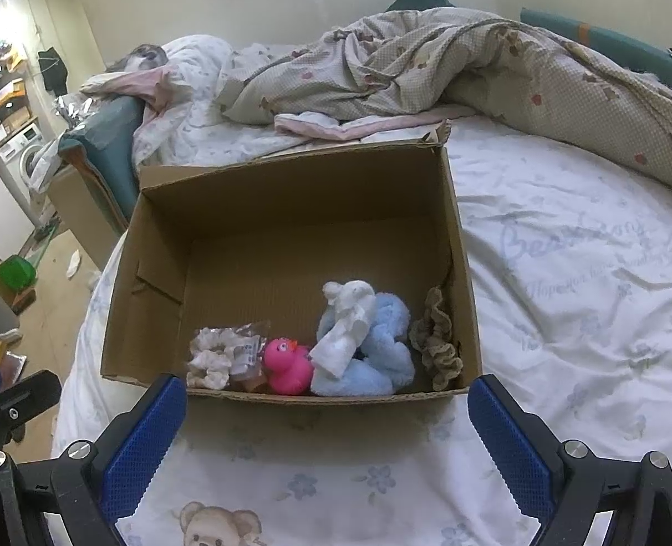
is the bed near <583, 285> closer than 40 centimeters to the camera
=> yes
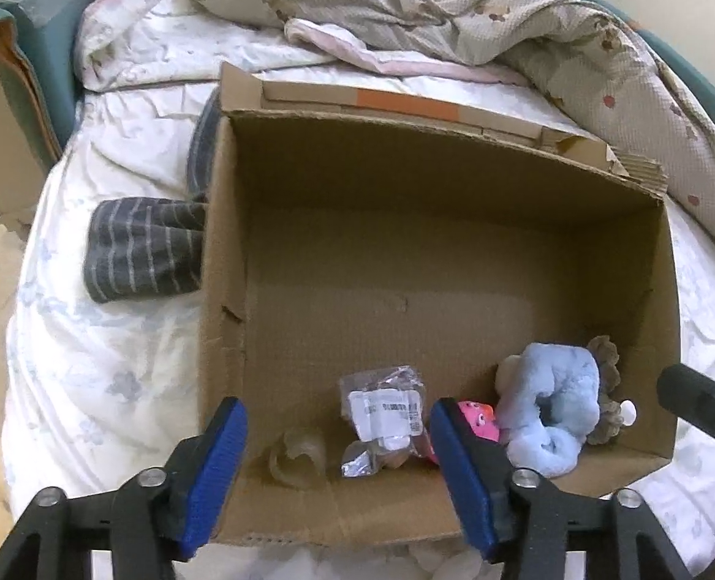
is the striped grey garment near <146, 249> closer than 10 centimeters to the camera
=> no
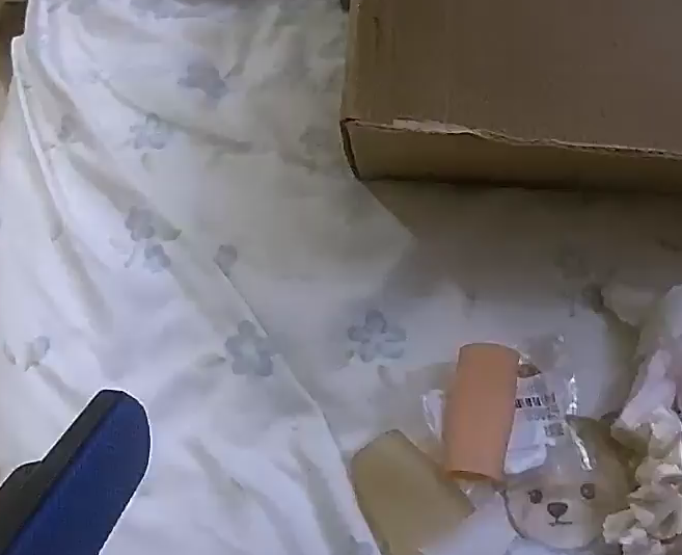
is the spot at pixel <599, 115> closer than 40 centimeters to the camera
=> yes
